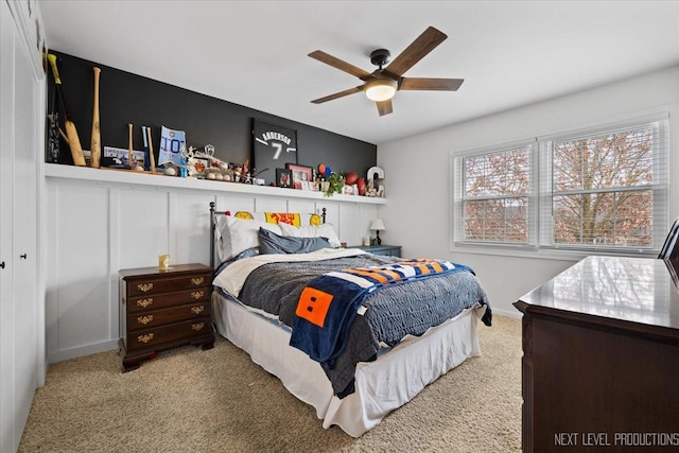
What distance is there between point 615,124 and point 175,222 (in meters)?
4.61

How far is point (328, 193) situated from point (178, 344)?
2546 millimetres

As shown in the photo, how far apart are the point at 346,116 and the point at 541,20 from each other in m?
2.27

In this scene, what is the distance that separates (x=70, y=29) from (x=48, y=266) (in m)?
1.87

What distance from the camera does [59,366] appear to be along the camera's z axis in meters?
2.35

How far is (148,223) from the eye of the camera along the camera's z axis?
114 inches

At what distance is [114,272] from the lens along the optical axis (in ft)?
8.88

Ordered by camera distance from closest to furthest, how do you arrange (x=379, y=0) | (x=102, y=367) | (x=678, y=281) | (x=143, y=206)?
1. (x=678, y=281)
2. (x=379, y=0)
3. (x=102, y=367)
4. (x=143, y=206)

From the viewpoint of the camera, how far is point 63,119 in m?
2.51

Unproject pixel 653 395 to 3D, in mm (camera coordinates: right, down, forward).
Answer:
(699, 376, 652)

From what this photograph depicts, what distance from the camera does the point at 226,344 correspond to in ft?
9.23

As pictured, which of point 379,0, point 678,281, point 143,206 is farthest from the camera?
point 143,206

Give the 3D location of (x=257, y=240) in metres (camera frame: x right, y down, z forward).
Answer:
(-0.89, 0.15, 3.17)

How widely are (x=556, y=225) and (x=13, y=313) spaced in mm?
4559

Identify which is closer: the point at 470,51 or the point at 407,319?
the point at 407,319

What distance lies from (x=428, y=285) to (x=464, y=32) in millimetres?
1899

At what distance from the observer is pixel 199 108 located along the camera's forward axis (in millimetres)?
3271

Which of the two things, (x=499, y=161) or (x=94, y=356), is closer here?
(x=94, y=356)

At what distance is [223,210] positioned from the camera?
3377 millimetres

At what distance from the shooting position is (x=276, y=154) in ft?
12.8

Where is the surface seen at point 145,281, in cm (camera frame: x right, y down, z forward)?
(-158, 45, 238)

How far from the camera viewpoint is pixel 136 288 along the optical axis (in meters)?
2.34

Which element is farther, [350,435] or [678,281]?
[350,435]
